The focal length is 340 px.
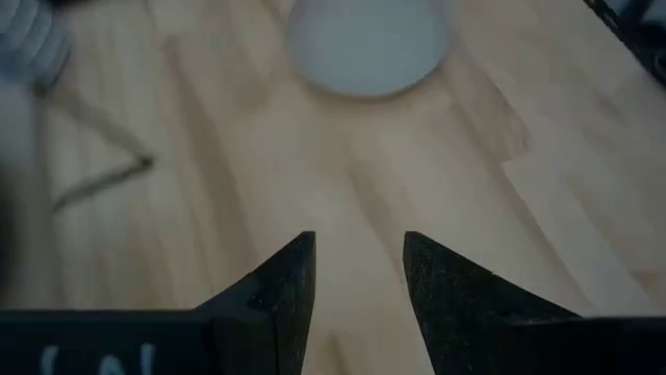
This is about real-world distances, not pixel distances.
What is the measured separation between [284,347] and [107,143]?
393 mm

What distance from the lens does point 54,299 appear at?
1.018ft

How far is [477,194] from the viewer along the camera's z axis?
0.32m

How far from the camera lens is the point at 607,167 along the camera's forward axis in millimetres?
322

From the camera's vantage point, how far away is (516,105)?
351 millimetres

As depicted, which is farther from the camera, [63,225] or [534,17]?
[534,17]

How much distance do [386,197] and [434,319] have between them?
0.806ft

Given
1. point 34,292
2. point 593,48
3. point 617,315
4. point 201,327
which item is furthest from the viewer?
point 593,48

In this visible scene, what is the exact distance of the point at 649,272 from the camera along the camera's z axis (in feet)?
0.95

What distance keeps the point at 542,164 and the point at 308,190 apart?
23.1cm

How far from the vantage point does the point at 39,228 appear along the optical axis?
33.6 centimetres

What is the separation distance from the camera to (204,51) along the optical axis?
0.40m

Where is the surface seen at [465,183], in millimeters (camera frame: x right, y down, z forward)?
(126, -7, 326)

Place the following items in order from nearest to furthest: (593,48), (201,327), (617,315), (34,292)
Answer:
(201,327) < (617,315) < (34,292) < (593,48)

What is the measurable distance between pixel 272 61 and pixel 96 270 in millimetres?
282

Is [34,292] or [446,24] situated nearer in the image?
[34,292]

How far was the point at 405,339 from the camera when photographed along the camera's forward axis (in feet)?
0.93

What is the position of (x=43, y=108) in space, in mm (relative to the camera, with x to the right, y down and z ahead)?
(-339, -95, 386)

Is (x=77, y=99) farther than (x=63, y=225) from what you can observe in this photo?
Yes

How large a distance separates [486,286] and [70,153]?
44.0 cm

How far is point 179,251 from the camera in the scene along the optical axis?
0.32m

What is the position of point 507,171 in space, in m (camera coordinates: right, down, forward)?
(0.168, -0.019, 0.327)

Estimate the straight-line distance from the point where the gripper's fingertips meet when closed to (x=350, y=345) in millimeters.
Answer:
207

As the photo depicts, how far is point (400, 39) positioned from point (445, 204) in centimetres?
20.4

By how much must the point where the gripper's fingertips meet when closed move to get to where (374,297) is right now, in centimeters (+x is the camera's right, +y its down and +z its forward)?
(2.4, 7.4, 18.6)

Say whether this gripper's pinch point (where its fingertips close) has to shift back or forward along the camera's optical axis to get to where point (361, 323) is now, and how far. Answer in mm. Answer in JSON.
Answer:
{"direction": "forward", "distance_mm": 179}

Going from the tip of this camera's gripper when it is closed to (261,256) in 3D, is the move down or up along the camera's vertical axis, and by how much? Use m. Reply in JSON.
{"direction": "down", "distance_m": 0.042}
